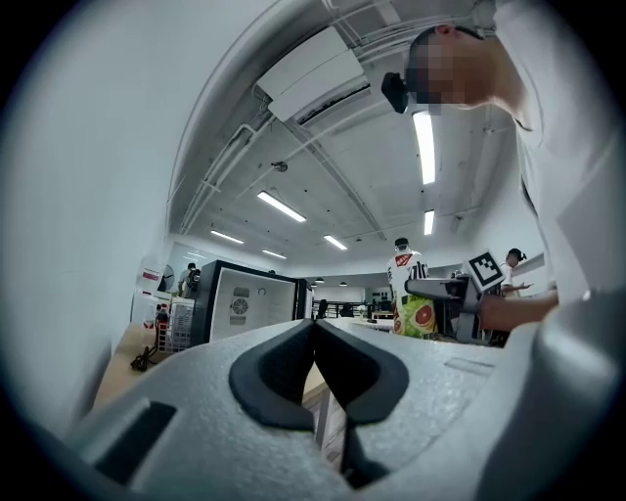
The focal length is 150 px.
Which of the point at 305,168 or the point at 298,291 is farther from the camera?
the point at 305,168

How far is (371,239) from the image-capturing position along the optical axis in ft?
17.997

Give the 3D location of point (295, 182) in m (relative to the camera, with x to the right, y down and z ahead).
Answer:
(-0.406, -1.576, 3.308)

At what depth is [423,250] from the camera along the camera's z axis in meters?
4.669

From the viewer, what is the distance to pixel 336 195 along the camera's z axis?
3.580 meters

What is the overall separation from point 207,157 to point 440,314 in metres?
3.857

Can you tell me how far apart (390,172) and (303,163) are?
69.33 inches

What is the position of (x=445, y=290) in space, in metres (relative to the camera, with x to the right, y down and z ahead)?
(0.208, 0.065, 0.181)

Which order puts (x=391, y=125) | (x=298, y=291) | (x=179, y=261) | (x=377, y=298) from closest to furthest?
(x=298, y=291), (x=391, y=125), (x=179, y=261), (x=377, y=298)

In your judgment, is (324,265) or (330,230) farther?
(324,265)

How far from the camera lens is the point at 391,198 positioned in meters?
3.235

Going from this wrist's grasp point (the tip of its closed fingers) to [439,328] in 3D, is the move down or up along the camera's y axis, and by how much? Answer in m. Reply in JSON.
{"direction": "down", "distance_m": 0.082}

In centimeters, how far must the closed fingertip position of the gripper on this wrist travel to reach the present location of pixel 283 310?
71.2

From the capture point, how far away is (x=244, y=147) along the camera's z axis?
1.525 m

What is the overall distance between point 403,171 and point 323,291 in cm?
517.3

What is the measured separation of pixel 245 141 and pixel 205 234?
482.6 centimetres

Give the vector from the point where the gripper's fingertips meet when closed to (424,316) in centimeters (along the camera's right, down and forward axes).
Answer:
(18.0, 6.1, 9.2)

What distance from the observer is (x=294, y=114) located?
1.282m

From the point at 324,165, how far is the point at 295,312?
8.540 ft

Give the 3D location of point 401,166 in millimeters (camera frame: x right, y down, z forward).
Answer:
(1694, -1572, 2360)

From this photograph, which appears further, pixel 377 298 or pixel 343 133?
pixel 377 298

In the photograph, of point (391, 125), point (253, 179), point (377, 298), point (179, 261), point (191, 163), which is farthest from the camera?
point (377, 298)

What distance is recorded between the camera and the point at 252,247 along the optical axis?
250.98 inches

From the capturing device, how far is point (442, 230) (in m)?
4.026

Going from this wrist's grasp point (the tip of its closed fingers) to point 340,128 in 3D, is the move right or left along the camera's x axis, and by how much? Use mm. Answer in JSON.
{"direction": "right", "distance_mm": 422}

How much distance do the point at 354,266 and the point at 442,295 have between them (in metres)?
5.698

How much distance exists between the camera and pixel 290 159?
2675 mm
